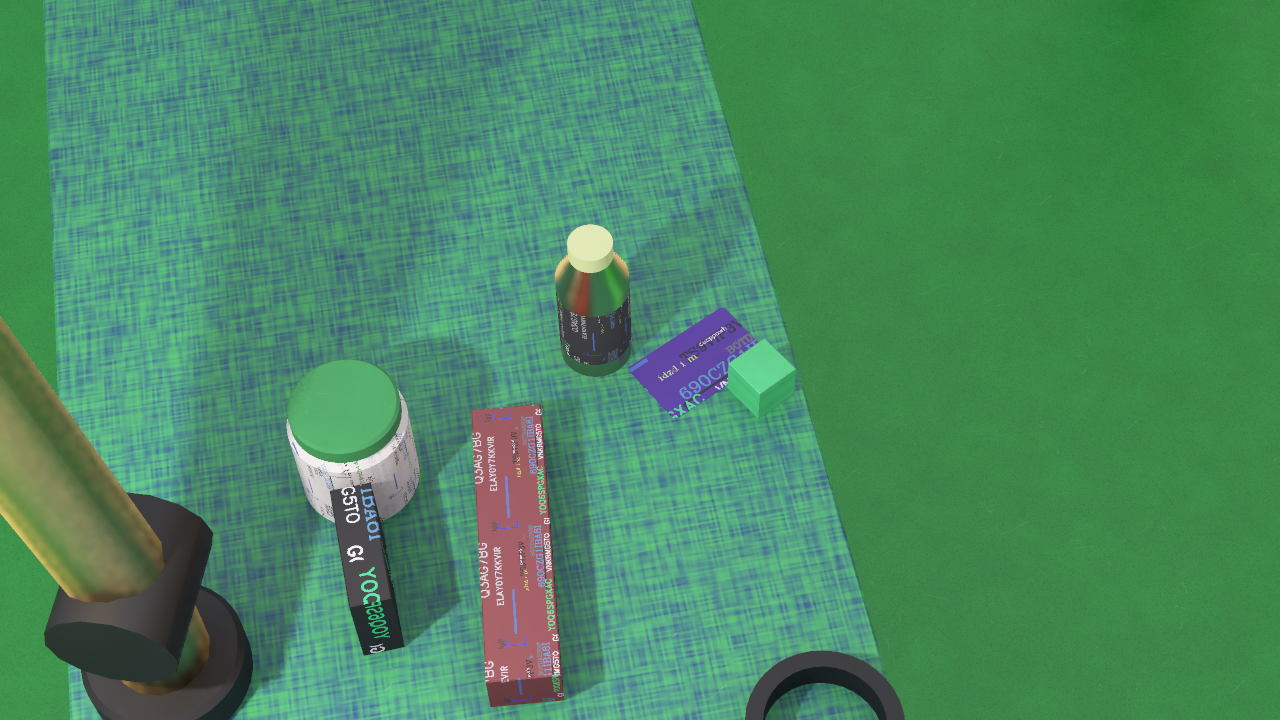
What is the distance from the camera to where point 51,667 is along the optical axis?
2.011 m

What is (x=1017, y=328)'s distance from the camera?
7.296ft

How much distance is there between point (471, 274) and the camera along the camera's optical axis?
144.1cm

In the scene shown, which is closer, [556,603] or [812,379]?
[556,603]

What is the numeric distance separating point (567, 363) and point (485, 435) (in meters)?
0.102

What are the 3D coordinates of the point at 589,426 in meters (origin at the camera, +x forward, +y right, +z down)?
(1.367, -0.035, 0.046)

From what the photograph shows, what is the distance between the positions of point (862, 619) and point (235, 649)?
0.398 meters

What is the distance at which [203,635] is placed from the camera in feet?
4.017

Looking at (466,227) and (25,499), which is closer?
(25,499)

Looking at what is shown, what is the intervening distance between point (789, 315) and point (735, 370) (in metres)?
0.894

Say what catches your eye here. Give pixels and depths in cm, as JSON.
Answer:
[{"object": "box", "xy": [516, 557], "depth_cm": 126.8}]

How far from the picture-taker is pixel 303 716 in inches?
49.24

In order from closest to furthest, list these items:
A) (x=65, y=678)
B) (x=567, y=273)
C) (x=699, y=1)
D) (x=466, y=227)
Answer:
(x=567, y=273)
(x=466, y=227)
(x=65, y=678)
(x=699, y=1)

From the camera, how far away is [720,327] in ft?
4.626

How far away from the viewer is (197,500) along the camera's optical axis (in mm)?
1339

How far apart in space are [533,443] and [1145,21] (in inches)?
56.64

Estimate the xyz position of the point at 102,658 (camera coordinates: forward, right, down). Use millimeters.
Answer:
(1153, -311, 173)

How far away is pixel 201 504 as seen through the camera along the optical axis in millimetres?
1337
